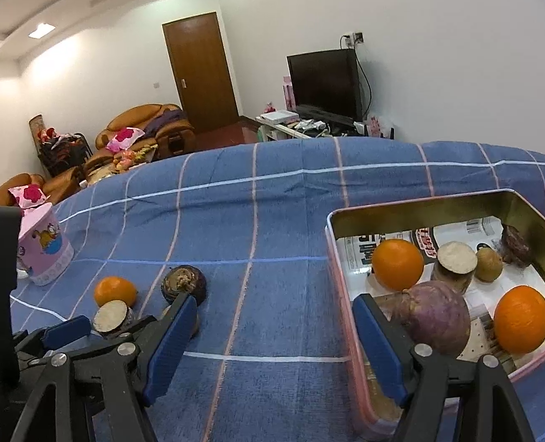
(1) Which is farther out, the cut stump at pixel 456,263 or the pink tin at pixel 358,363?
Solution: cut stump
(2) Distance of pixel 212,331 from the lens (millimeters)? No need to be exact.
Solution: 169
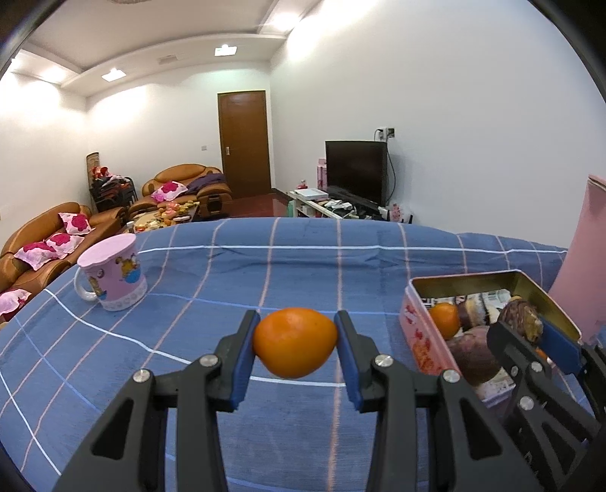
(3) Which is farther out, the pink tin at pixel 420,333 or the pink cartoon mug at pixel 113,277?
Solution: pink cartoon mug
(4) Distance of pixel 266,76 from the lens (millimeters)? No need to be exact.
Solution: 3384
